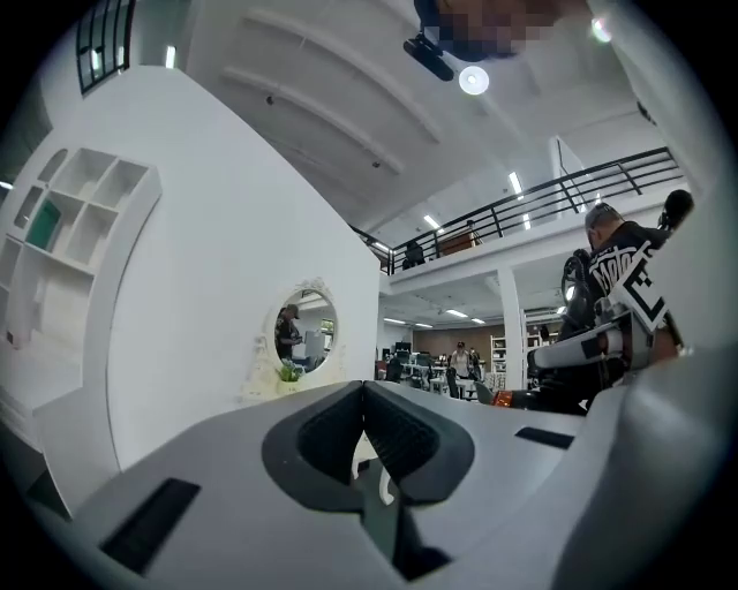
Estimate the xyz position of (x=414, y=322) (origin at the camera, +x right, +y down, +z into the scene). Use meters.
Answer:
(1.816, 0.984, 6.104)

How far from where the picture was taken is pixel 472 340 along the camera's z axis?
5.65m

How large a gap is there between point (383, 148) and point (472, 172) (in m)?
2.50

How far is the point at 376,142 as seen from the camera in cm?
378.5

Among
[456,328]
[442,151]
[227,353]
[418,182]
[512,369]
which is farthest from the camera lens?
[456,328]

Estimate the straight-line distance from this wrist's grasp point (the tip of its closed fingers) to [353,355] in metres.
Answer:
1.27

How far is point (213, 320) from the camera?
76.5 cm

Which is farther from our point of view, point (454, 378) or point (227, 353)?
point (454, 378)

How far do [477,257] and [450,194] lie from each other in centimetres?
302.8

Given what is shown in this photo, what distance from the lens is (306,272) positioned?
117.3cm

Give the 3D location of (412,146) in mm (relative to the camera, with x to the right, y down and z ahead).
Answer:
(1296, -4034, 3764)

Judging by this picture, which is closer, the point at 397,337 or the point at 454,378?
the point at 454,378

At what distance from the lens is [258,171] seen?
1071 mm

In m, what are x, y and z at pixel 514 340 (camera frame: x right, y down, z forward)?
(2.014, 0.611, 1.853)

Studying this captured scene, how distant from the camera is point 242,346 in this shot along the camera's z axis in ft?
2.72

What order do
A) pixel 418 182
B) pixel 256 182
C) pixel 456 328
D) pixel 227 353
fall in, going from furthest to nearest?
pixel 456 328 > pixel 418 182 > pixel 256 182 > pixel 227 353

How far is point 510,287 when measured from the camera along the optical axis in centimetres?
203.9

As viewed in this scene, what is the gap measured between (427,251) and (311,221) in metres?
3.39

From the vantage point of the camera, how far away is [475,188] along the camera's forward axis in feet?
12.99

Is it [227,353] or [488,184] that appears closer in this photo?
[227,353]

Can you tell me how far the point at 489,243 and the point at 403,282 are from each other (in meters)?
2.05

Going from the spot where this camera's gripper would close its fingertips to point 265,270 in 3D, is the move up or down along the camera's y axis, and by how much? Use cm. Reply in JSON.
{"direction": "up", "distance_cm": 21.0}

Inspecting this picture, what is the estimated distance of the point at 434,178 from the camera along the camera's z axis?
410.5cm

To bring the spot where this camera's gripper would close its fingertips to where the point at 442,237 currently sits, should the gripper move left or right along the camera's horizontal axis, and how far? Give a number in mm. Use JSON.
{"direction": "right", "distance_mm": 1762}

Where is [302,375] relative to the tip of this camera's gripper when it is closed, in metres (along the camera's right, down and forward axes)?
(-0.373, 0.421, 0.829)

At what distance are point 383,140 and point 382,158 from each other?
1.695ft

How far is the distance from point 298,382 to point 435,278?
315.0cm
